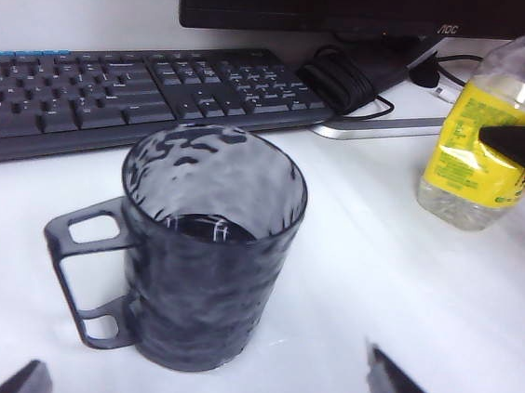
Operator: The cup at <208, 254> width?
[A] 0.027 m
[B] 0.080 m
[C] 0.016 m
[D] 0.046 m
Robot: B
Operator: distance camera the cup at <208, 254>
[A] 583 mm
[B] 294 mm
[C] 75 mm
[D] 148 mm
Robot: D
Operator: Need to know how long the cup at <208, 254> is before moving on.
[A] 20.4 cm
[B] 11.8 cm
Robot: B
